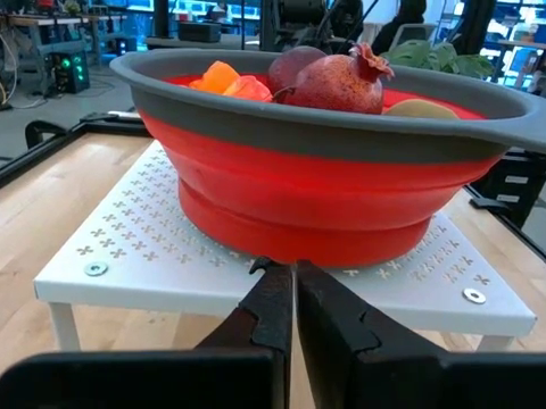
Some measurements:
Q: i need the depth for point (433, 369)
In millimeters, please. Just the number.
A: 38
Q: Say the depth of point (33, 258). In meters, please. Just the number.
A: 0.374
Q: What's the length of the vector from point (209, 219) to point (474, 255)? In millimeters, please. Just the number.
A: 147
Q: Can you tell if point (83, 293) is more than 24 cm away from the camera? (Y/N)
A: N.
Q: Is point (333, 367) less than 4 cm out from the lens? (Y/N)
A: N.
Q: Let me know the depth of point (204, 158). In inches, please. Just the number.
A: 5.3
